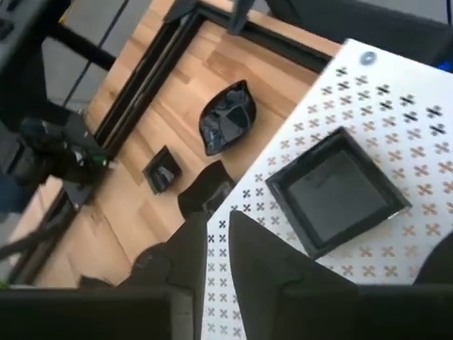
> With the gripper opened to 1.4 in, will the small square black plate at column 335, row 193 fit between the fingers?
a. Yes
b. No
b.
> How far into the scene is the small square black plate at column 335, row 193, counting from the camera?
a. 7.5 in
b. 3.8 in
a.
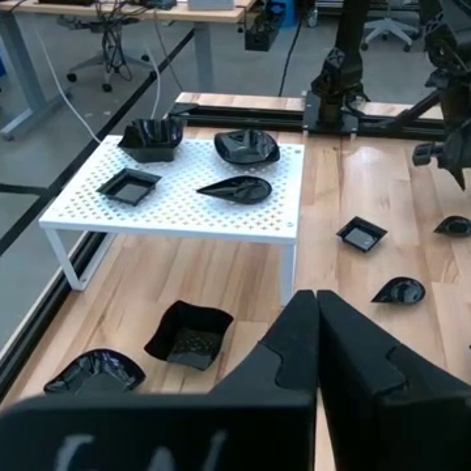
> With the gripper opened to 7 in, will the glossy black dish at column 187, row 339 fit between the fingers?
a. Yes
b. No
a.
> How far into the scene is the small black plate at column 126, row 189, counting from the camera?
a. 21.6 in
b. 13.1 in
a.
